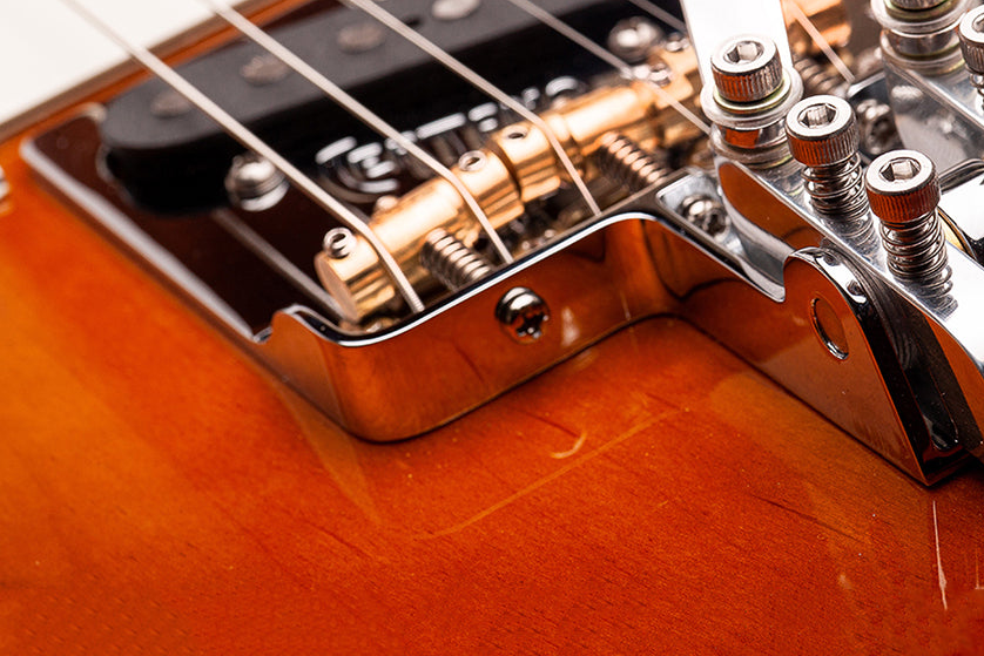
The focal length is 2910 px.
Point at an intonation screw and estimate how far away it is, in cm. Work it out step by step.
Position in the image: (909, 217)
Edge pixels: (890, 150), (930, 290)
Size in pixels = sqrt((930 - 890)^2 + (290 - 150)^2) = 146 px
True size ≈ 1.3 cm
Depth = focal length * true size / size in pixels = 2910 * 1.3 / 146 = 25.9 cm
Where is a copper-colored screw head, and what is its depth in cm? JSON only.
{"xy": [822, 132], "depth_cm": 27.6}
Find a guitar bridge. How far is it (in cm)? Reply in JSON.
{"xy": [674, 133], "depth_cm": 32.1}
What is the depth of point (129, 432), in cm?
31.3
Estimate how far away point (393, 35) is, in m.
0.350
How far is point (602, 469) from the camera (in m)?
0.292
